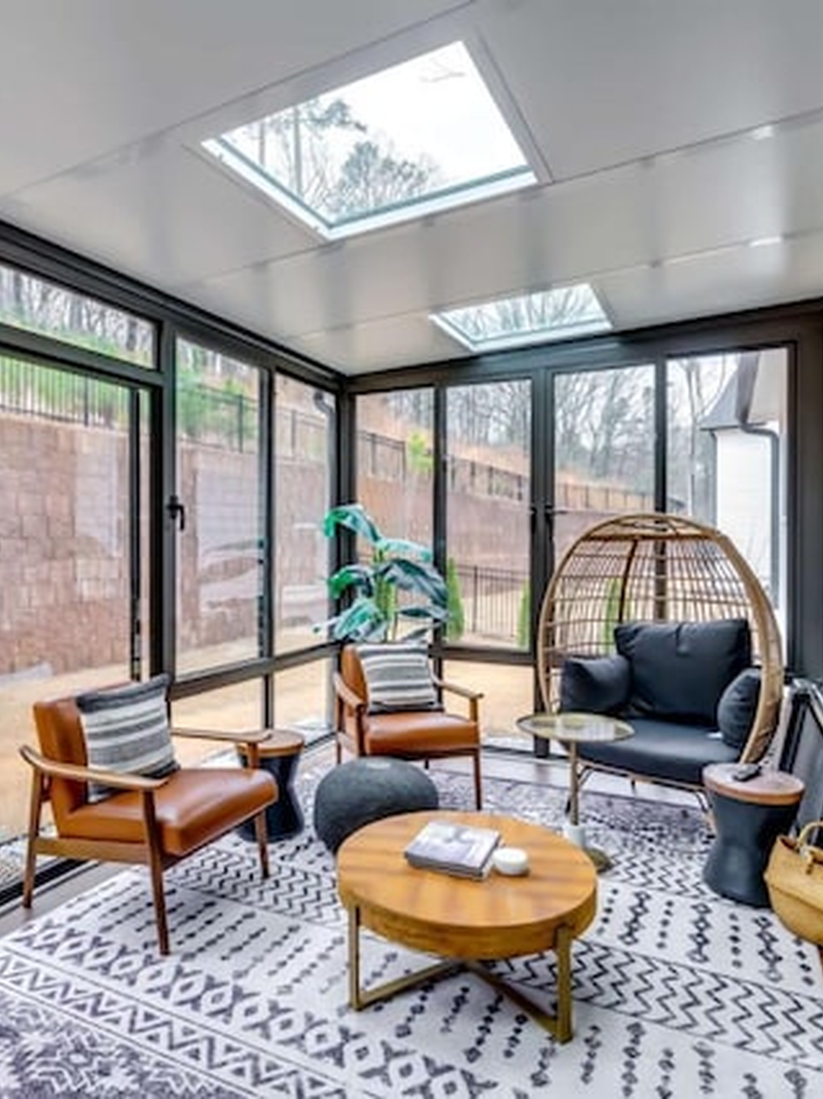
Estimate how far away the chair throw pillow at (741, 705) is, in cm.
333.4
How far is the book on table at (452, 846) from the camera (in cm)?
228.3
